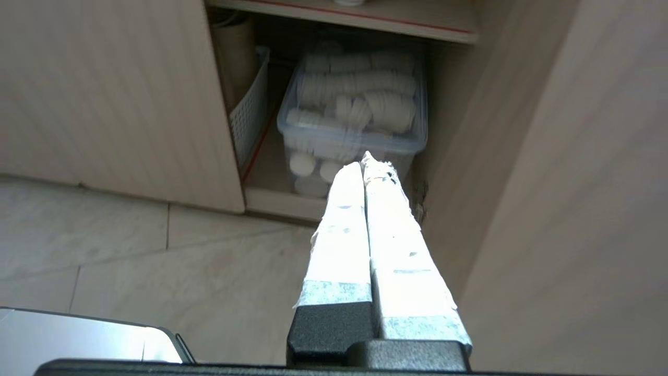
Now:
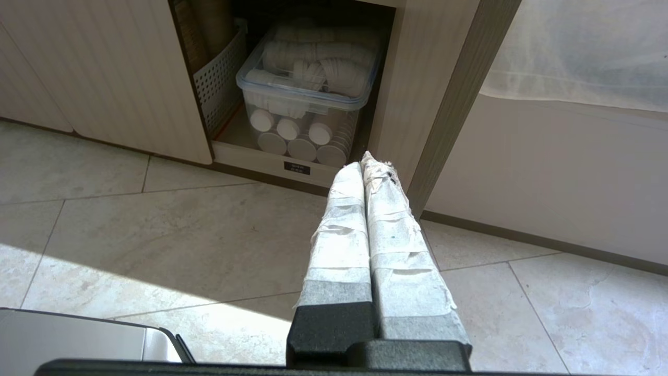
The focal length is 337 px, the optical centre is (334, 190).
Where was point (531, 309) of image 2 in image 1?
hidden
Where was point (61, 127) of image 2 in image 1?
[65, 179]
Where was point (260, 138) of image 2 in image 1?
[298, 182]
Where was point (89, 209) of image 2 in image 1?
[109, 276]
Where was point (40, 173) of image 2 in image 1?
[45, 235]
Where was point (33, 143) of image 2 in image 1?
[32, 199]
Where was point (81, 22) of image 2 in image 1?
[100, 73]
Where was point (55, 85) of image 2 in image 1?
[61, 138]
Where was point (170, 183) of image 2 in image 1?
[197, 235]
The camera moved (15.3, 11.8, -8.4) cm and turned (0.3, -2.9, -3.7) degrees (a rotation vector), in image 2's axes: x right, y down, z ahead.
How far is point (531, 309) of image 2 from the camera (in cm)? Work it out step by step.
In image 1: hidden, so can't triangulate
Estimated depth ≈ 78.4 cm
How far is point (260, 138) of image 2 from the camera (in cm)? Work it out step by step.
In image 1: (298, 182)
Lens distortion: small
Corrected for the turn = (298, 182) rotated by (-0.3, 2.9, 3.7) degrees = (316, 182)
Parallax in x = 316 - 260 = 56 px
Pixels from centre = 316 - 334 = -18 px
Depth = (focal length · move right - pixels from centre · move ahead) / parallax = (337 · 15.3 - (-18) · (-8.4)) / 56 = (5156.1 - 151.2) / 56 = 5004.9 / 56 = 89.4 cm
